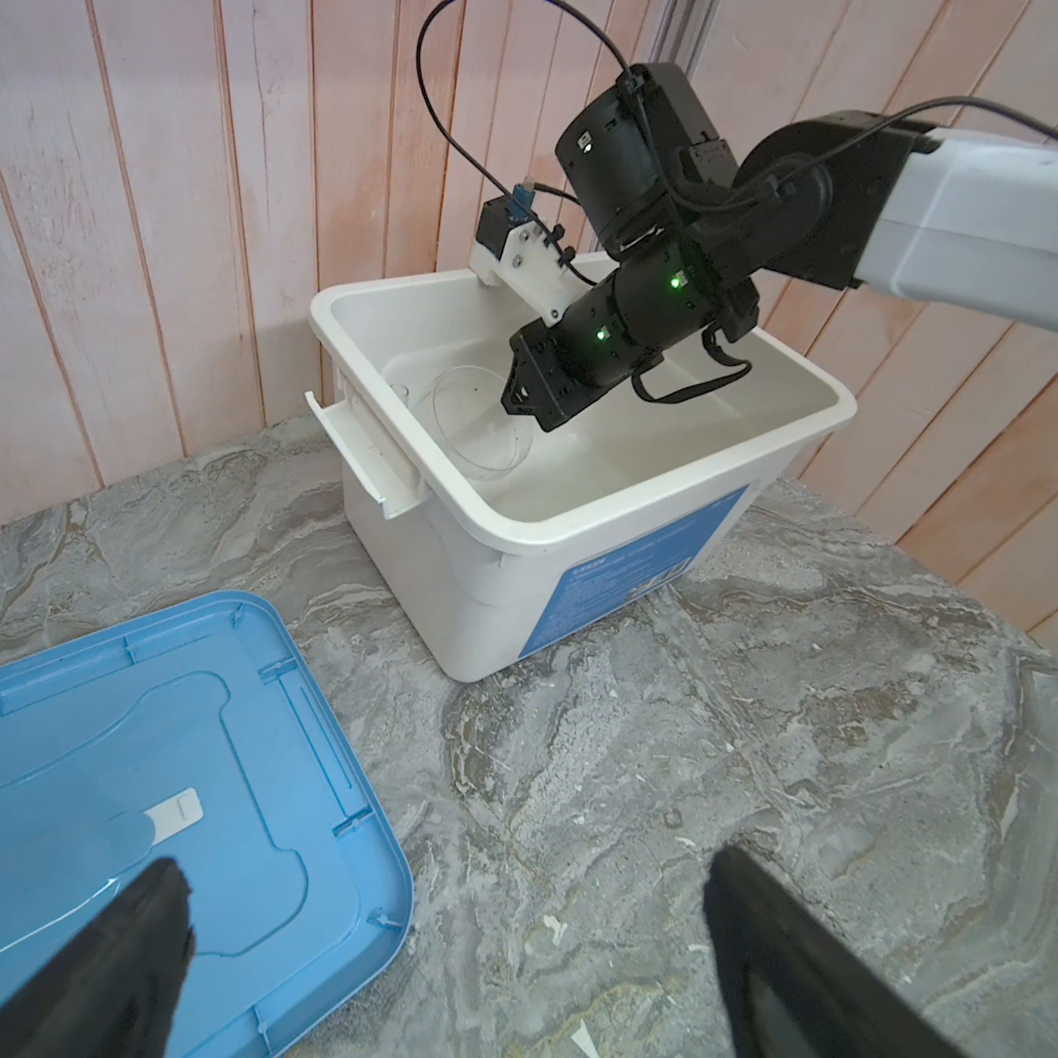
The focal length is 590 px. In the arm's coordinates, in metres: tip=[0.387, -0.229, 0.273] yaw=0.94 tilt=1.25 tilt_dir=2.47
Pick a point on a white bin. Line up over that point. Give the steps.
White bin: pixel (506, 560)
Going straight down, the gripper lands: below the image
Offset right in the image ≈ 0.047 m
Offset up in the image ≈ 0.170 m
Image right, in the arm's axes = (cos(yaw), sin(yaw)) = (cos(0.94), sin(0.94)) = (0.590, 0.808)
Image up, in the arm's axes = (-sin(yaw), cos(yaw)) = (-0.808, 0.590)
Move = offset right × image right + offset up × image up = 0.047 × (0.590, 0.808) + 0.170 × (-0.808, 0.590) = (-0.110, 0.138) m
New position = tip + move = (0.387, -0.229) + (-0.110, 0.138) = (0.277, -0.091) m
Length of the move = √((-0.110)² + 0.138²) = 0.176 m
Lined up to begin with (within 0.02 m)? 0.176 ≥ 0.02, so no
